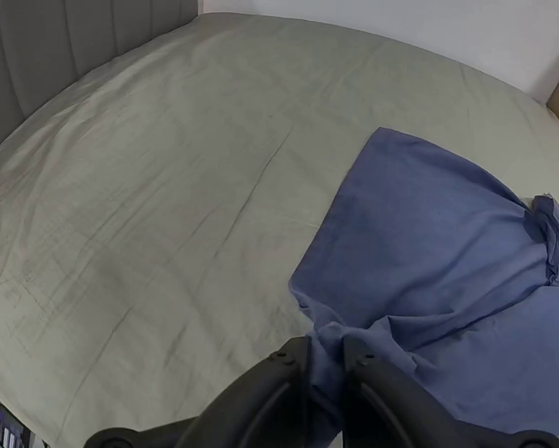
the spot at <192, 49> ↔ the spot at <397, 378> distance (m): 0.721
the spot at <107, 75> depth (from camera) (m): 0.485
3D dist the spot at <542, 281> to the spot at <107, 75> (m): 0.828
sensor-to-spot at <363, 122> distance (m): 0.393
